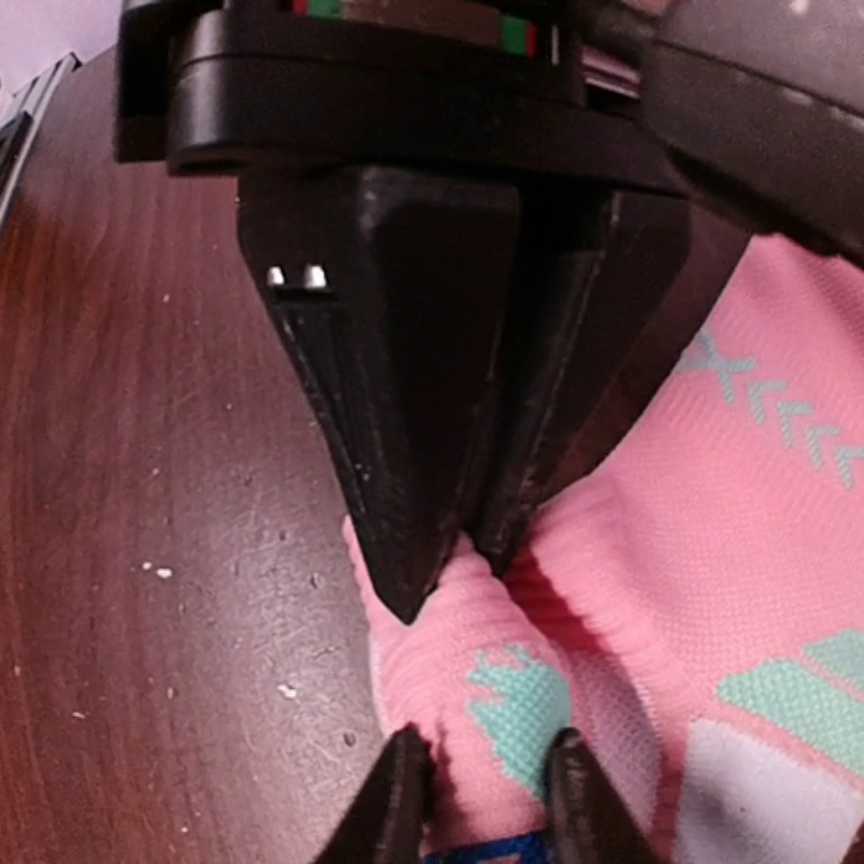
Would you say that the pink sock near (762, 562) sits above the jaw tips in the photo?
Yes.

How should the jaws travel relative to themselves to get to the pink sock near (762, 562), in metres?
You'd move 0.055 meters right, 0.018 meters up and 0.028 meters forward.

